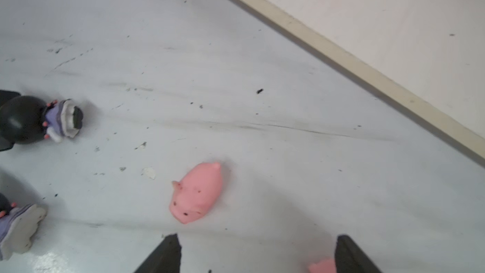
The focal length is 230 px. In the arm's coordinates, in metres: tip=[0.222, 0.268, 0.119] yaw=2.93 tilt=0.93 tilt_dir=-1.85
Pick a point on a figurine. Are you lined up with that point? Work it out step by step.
Figurine: pixel (29, 121)
Going straight down, the gripper lands at: (239, 243)
Error right in the picture ~ -0.171 m
Error up in the picture ~ 0.082 m
Picture right, in the arm's axes = (cos(yaw), sin(yaw)) = (cos(2.93), sin(2.93)) = (-0.978, 0.210)
Picture up, in the arm's axes = (-sin(yaw), cos(yaw)) = (-0.210, -0.978)
Move = error right * picture right + error up * picture up = -0.171 * (-0.978, 0.210) + 0.082 * (-0.210, -0.978) = (0.150, -0.116) m
Goal = tip + move = (0.222, 0.268) + (0.150, -0.116) = (0.372, 0.152) m
Distance to move = sqrt(0.150**2 + (-0.116)**2) = 0.190 m
Lined up (within 0.02 m)? 0.190 >= 0.02, so no
